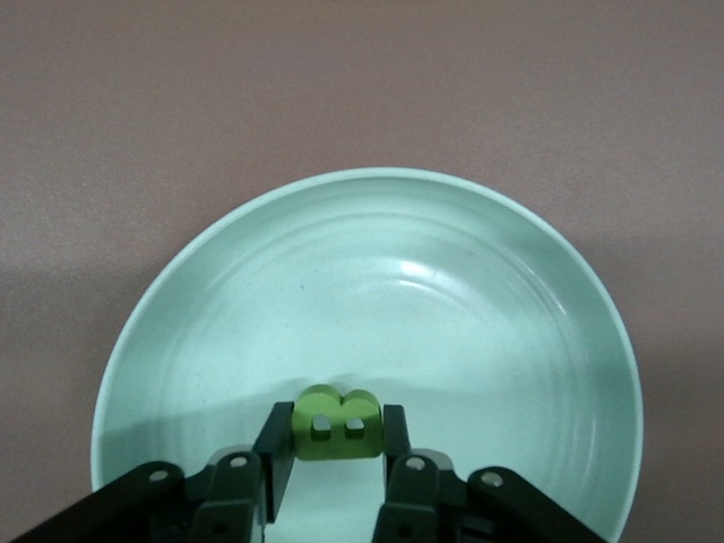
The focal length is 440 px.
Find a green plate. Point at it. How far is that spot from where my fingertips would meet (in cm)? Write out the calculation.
Where the fingertips would meet: at (338, 442), depth ≈ 16.4 cm
Green plate: at (411, 287), depth ≈ 17.4 cm
Ahead = object depth − fingertip depth = 17.4 − 16.4 = 1.0 cm
Right of the fingertips ≈ 2.8 cm
Down from the fingertips ≈ -5.8 cm
Straight-line distance = √(ahead² + right² + down²) = √(1.0² + 2.8² + (-5.8)²) = 6.5 cm
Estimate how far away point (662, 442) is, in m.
0.200
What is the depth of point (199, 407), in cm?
16.4
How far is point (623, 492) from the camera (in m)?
0.168
